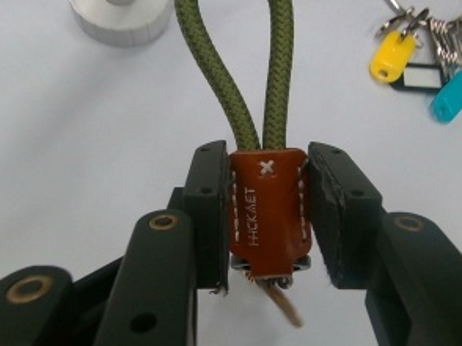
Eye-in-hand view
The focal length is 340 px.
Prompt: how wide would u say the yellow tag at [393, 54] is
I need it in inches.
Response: 0.8 in wide.

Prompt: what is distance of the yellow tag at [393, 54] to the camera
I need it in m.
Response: 0.235 m, roughly.

